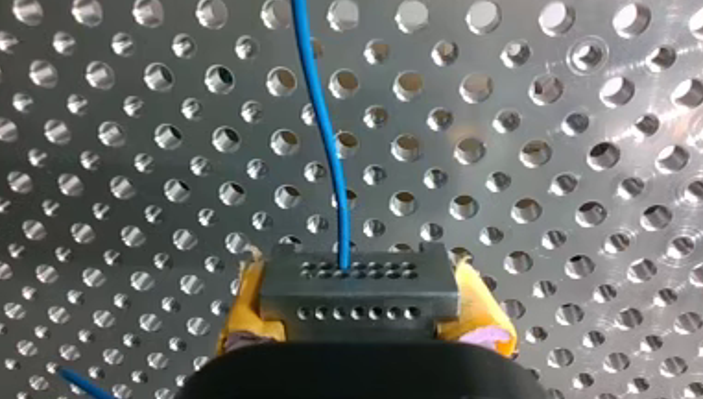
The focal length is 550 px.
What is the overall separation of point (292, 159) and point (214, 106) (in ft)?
0.10

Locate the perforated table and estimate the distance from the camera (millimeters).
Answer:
(604, 156), 177 millimeters

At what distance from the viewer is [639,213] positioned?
0.18 m

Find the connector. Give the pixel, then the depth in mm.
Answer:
(357,285), 114 mm

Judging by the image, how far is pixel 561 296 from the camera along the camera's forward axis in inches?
7.75

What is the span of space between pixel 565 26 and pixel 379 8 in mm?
53

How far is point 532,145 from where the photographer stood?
0.18 meters

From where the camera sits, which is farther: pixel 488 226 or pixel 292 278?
pixel 488 226

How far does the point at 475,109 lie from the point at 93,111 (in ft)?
0.41

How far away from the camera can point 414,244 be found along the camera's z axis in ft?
0.64

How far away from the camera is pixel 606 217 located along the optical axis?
0.18m

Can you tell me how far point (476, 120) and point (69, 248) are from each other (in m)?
0.16

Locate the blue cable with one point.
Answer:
(325,137)

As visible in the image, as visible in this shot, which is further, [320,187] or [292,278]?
[320,187]

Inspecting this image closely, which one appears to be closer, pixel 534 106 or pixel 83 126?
pixel 534 106

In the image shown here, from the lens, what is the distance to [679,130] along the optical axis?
0.548 feet

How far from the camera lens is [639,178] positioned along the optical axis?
0.17m

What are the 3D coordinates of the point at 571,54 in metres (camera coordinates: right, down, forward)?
(0.063, -0.042, 0.162)

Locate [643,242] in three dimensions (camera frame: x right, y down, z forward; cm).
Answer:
(9.6, 1.4, 18.4)

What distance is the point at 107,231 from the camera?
21.0 centimetres
